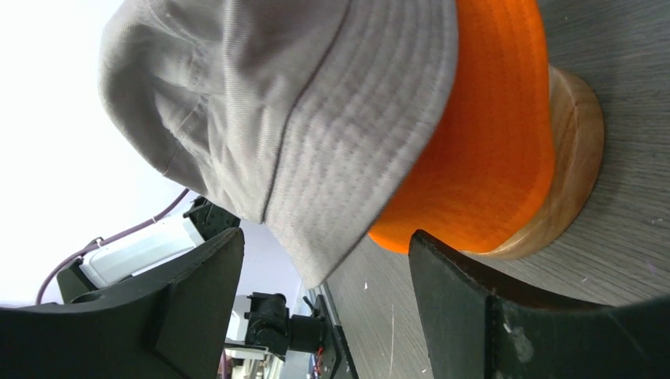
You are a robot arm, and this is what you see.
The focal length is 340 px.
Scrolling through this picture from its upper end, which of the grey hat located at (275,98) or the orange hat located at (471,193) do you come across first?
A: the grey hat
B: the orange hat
A
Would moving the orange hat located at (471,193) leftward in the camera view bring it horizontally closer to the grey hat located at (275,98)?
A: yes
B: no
A
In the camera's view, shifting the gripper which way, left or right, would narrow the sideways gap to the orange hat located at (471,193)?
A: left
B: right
B
